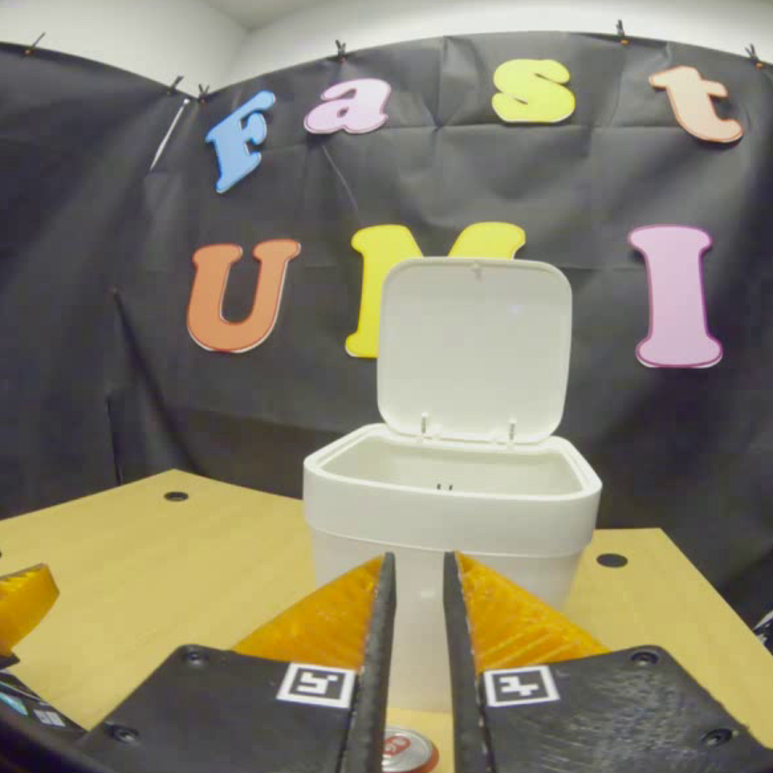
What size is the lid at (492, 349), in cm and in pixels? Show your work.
Actual size: about 19.4 cm
Opposite edges: (379, 342), (568, 355)
Apparent size = sqrt((568 - 379)^2 + (355 - 342)^2) = 189 px
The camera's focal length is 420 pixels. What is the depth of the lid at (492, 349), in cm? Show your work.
Distance from the camera = focal length * actual size / apparent size = 420 * 19.4 / 189 = 43.1 cm
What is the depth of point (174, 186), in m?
0.975
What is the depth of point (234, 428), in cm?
89.7
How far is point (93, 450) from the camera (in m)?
0.873
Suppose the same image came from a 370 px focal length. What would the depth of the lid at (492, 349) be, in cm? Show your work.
Distance from the camera = focal length * actual size / apparent size = 370 * 19.4 / 189 = 38.0 cm
